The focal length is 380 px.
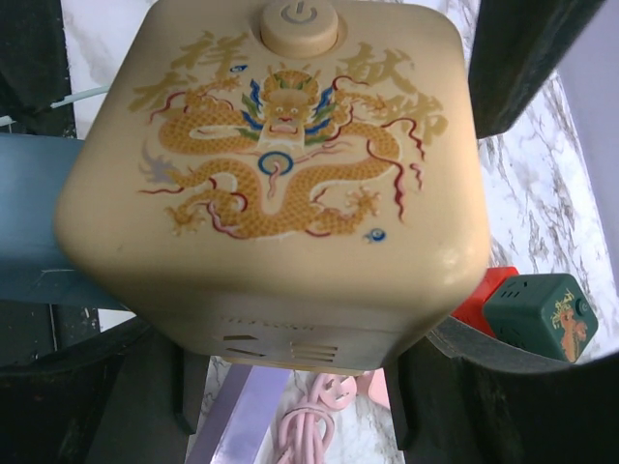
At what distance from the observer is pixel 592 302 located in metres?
0.559

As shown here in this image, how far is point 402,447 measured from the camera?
107 mm

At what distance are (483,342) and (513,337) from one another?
0.274 metres

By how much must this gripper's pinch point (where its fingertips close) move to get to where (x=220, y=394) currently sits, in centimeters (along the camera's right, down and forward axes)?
(-6.8, 11.0, 15.6)

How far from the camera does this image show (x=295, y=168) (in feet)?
0.157

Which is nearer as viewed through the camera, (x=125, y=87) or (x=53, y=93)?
(x=125, y=87)

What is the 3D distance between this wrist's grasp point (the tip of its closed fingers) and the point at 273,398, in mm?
168

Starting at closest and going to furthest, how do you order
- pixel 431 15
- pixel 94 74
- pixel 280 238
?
pixel 280 238 → pixel 431 15 → pixel 94 74

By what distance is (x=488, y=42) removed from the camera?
7.1cm

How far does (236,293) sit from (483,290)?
34.8cm

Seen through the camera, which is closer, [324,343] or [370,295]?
[370,295]

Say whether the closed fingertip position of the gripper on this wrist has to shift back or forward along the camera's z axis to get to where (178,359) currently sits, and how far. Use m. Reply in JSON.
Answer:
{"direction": "back", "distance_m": 0.048}

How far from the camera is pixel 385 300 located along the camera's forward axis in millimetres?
44

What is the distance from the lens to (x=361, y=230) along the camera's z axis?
4.4 cm

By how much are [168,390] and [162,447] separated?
0.013 metres

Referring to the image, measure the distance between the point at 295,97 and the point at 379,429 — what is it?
1.263 ft

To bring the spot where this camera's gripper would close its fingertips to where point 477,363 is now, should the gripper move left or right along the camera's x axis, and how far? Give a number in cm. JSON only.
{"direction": "right", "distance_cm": 3.3}

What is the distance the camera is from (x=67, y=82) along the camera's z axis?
11.88 inches

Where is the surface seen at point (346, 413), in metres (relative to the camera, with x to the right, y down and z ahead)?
(0.033, 0.169, 0.356)

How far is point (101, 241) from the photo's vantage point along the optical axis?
1.72 inches

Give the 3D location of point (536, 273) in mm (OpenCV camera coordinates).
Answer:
(306, 53, 514)

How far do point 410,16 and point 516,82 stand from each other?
0.022 meters

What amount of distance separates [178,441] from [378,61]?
0.342ft

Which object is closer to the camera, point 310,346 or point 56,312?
point 310,346

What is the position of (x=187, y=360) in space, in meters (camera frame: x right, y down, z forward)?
(-0.035, 0.036, 0.107)

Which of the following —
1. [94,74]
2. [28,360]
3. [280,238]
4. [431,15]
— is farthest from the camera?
[94,74]

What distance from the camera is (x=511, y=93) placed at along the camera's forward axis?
6.7cm
